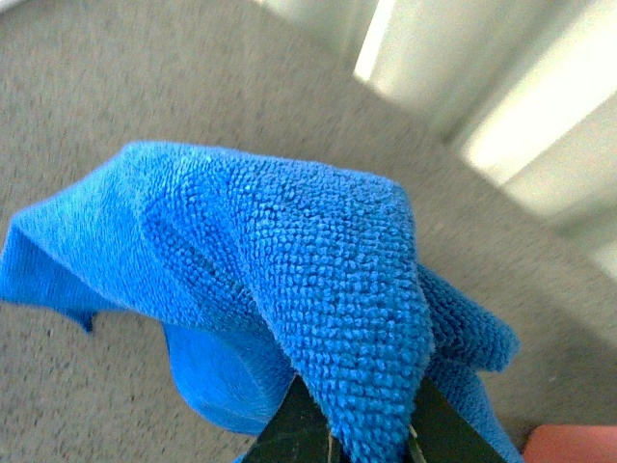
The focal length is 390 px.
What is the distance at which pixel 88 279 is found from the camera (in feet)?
0.387

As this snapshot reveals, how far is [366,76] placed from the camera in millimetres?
373

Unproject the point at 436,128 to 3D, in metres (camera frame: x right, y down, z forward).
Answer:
(0.136, -0.115, 0.407)

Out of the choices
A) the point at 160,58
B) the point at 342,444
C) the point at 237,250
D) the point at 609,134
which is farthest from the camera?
the point at 160,58

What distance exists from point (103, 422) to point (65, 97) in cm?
29.7

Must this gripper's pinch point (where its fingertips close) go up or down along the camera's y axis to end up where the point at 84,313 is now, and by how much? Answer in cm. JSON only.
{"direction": "down", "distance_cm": 3.6}

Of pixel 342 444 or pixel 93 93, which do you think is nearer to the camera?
pixel 342 444

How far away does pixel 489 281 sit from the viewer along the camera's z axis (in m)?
0.357

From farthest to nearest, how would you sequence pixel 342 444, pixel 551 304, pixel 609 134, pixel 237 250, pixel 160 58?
pixel 160 58 → pixel 551 304 → pixel 609 134 → pixel 237 250 → pixel 342 444

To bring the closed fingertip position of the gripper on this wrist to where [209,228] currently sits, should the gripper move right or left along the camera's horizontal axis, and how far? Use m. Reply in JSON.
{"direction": "left", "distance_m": 0.031}

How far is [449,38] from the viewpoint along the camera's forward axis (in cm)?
31.7

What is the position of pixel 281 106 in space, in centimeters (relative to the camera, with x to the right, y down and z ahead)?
(-2.7, -13.6, 40.0)

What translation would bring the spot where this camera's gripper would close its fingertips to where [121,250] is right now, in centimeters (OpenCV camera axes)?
(-6.0, -1.9, 0.7)

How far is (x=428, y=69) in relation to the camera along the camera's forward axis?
349mm

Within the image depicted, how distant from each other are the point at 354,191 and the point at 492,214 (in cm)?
34.9

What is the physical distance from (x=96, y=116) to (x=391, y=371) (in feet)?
1.295

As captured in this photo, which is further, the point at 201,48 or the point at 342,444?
the point at 201,48

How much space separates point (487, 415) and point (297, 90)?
14.93 inches

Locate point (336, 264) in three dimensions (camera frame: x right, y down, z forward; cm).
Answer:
(0.5, 0.5, 7.2)

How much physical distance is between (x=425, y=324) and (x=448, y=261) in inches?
12.19

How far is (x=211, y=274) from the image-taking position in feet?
0.305

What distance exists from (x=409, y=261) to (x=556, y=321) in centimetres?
35.4

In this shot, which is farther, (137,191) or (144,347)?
(144,347)

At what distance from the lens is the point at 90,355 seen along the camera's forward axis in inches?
11.17

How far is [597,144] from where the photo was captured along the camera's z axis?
27.9 cm

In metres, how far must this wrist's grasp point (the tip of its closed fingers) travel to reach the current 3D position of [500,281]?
0.311

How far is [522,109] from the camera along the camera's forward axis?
292mm
